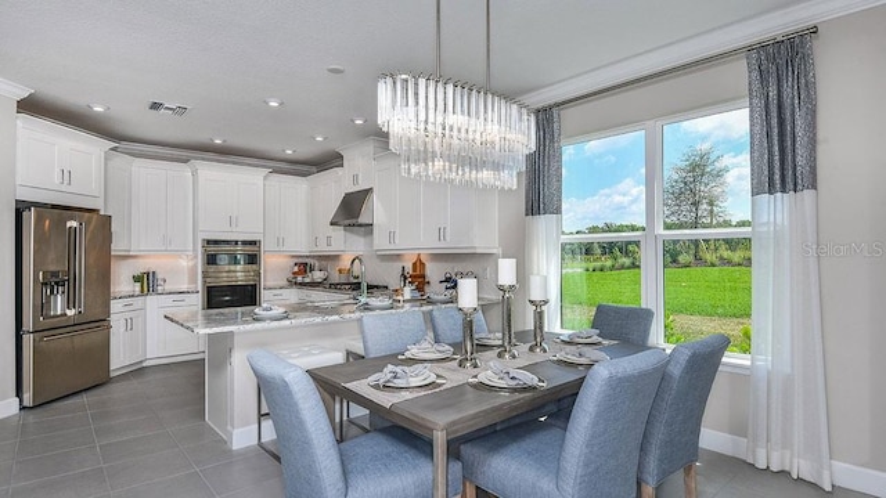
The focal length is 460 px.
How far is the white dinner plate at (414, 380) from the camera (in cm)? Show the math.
Edges: (383, 384), (437, 377)
Actual size ~ 23.7 cm
Size in pixels = sqrt((437 - 383)**2 + (384 - 377)**2) = 54 px
Distance = focal length * actual size / size in pixels = 460 * 23.7 / 54 = 201.9 cm
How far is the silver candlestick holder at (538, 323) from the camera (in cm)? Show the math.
Edges: (539, 300), (538, 353)
Actual size ~ 31.2 cm
Size in pixels = sqrt((539 - 538)**2 + (353 - 300)**2) = 53 px
Distance = focal length * actual size / size in pixels = 460 * 31.2 / 53 = 270.8 cm
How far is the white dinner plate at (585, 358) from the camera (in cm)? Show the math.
Edges: (553, 357), (609, 357)
Actual size ~ 28.8 cm
Size in pixels = 609 - 553 = 56 px
Distance = focal length * actual size / size in pixels = 460 * 28.8 / 56 = 236.6 cm
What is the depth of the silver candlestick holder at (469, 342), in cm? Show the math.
Edges: (469, 307), (468, 369)
Actual size ~ 31.3 cm
Size in pixels = sqrt((469 - 468)**2 + (369 - 307)**2) = 62 px
Distance = focal length * actual size / size in pixels = 460 * 31.3 / 62 = 232.2 cm
